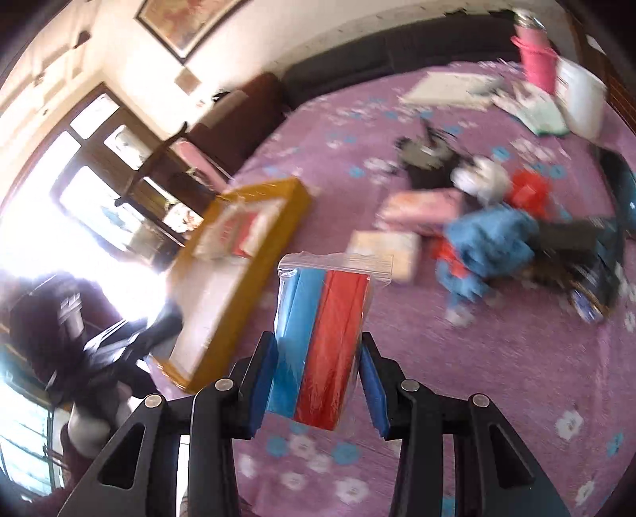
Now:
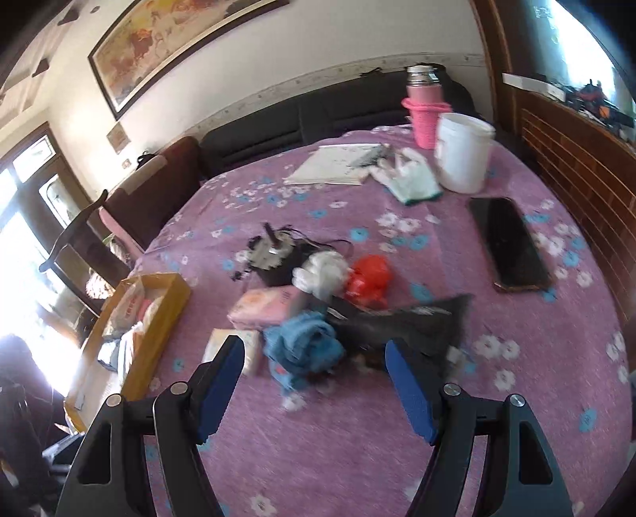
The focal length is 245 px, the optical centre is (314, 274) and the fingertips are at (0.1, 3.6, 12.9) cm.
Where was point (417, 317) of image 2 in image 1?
[595, 228]
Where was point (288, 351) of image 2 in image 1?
[490, 244]
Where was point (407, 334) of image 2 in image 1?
[591, 243]
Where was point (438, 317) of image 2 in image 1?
[609, 232]
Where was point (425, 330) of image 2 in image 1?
[604, 242]
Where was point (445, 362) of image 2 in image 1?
[614, 277]
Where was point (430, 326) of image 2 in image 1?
[605, 239]
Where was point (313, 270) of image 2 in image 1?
[480, 172]
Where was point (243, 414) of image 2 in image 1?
[396, 329]
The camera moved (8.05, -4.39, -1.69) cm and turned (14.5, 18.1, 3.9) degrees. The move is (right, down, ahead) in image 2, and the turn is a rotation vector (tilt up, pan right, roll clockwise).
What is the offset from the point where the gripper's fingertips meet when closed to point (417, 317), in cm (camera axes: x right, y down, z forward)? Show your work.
Match in image 1: (595, 228)
Lens distortion: too large to triangulate
Estimated depth ≈ 15.7 cm
Right of the camera ≈ 7.1 cm
Down from the camera ≈ 2.9 cm
From the fingertips = (right, down, depth) - fingertips = (7.1, 2.9, 15.7) - (0.1, 3.6, 12.9) = (7.0, -0.7, 2.8) cm
Between the fingers? no
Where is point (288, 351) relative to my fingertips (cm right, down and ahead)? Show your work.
Match in image 1: (490, 244)
Lens distortion: too large to triangulate
Estimated depth ≈ 16.3 cm
Right of the camera ≈ -1.8 cm
Down from the camera ≈ 5.3 cm
From the fingertips = (right, down, depth) - fingertips = (-1.8, 5.3, 16.3) - (0.1, 3.6, 12.9) = (-1.9, 1.7, 3.4) cm
Between the fingers? no
